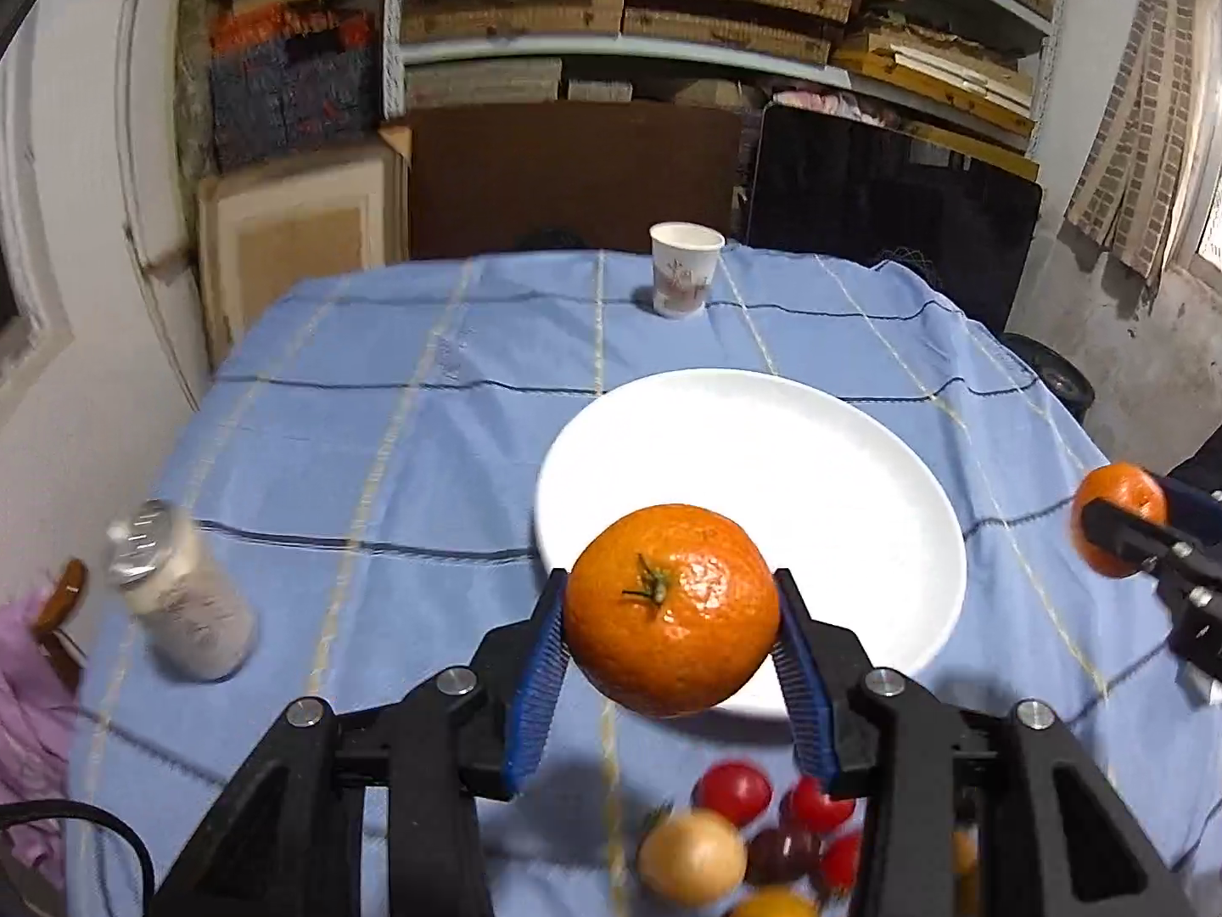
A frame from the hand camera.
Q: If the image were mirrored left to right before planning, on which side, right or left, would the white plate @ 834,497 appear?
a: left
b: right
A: a
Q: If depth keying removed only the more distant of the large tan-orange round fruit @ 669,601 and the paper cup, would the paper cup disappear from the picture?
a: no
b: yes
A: b
